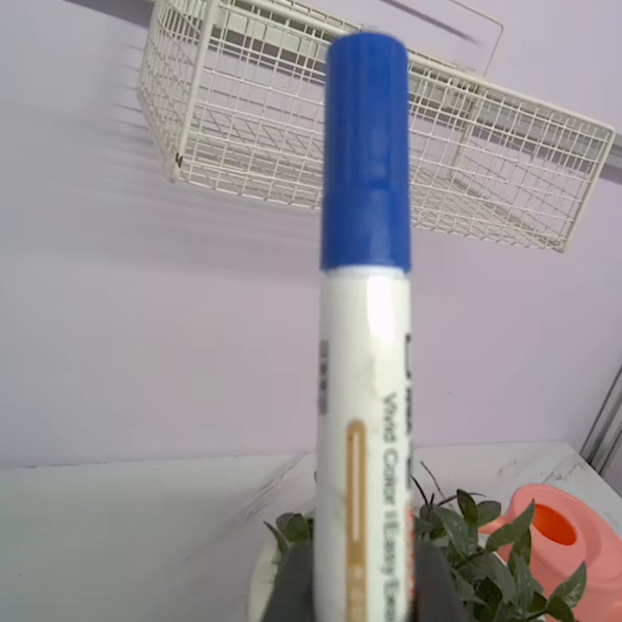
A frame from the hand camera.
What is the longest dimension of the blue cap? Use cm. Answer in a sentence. Taking its longest dimension, the blue cap measures about 3.0 centimetres.
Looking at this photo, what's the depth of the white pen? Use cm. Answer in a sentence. Along the camera's viewing axis, the white pen is 7.1 centimetres out.
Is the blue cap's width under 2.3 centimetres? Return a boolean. True
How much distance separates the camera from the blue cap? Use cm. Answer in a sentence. The distance from the camera to the blue cap is 7.6 centimetres.
